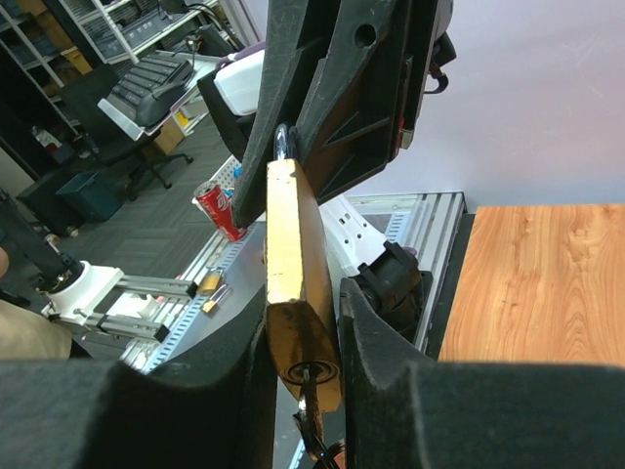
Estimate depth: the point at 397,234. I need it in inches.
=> Seen from the camera, the point at 397,234 lies at a depth of 31.3 in.
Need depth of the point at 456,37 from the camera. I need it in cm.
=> In camera coordinates, the point at 456,37 has a depth of 61.5 cm.
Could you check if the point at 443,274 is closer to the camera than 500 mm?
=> No
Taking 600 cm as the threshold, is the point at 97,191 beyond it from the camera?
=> No
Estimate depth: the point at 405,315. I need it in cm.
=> The camera is separated from the point at 405,315 by 59.7 cm.
